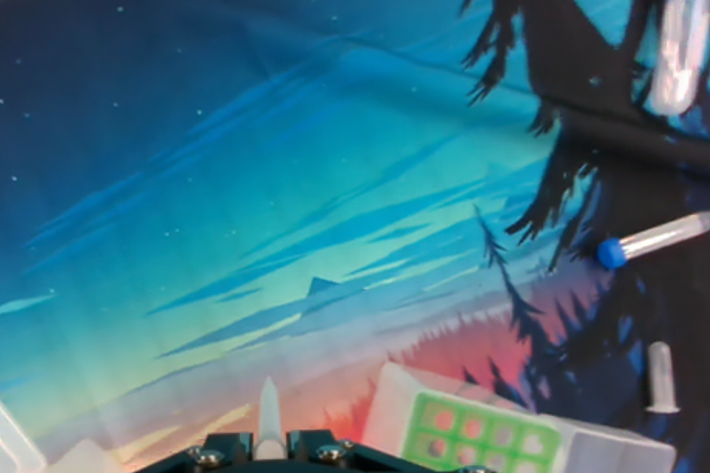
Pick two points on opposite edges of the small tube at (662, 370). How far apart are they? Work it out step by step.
Physical size: about 5.5 cm
Edge pixels: (662, 342), (662, 413)
Size in the image = 413 - 342 = 71 px
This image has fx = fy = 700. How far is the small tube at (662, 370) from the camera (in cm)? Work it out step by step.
Distance from the camera = focal length * physical size / size in the image = 700 * 5.5 / 71 = 54.2 cm
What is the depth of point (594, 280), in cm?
54.1
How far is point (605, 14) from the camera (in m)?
0.536
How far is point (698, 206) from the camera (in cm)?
54.1
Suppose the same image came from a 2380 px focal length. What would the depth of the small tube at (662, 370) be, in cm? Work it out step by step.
Distance from the camera = focal length * physical size / size in the image = 2380 * 5.5 / 71 = 184.4 cm
